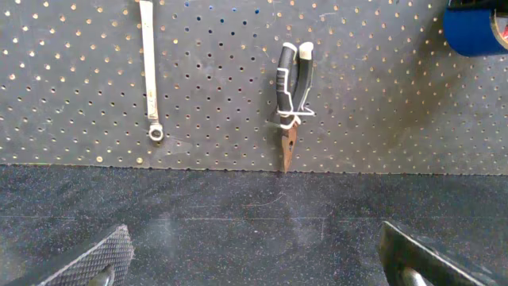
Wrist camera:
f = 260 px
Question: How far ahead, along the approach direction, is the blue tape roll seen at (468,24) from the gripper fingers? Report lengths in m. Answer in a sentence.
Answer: The approach-axis offset between the TCP and the blue tape roll seen at (468,24) is 0.252 metres.

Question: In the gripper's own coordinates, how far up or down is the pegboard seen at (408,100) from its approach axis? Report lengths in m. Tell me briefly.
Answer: Move the gripper 0.030 metres down.

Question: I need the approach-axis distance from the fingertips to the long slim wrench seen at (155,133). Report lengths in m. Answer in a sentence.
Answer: The approach depth from the fingertips to the long slim wrench seen at (155,133) is about 0.227 metres.

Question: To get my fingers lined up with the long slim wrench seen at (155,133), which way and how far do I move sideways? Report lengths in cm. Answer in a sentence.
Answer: The left/right gap between the gripper fingers and the long slim wrench seen at (155,133) measures 13.7 centimetres to the left.

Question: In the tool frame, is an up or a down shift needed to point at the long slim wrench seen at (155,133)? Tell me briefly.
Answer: Shift down.

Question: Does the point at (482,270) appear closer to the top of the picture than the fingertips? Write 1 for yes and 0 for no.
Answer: 0.

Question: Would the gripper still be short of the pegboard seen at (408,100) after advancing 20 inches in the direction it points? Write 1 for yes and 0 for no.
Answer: 0

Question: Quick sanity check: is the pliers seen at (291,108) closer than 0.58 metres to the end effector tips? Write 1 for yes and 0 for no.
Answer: 1

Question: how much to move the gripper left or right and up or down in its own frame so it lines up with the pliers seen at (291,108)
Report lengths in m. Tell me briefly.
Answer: Go 0.036 metres to the right and 0.026 metres down.

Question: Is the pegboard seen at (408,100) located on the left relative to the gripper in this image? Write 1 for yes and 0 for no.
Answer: 0

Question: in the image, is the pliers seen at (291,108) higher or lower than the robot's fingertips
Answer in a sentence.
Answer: In the image, the pliers seen at (291,108) appears higher than the robot's fingertips.

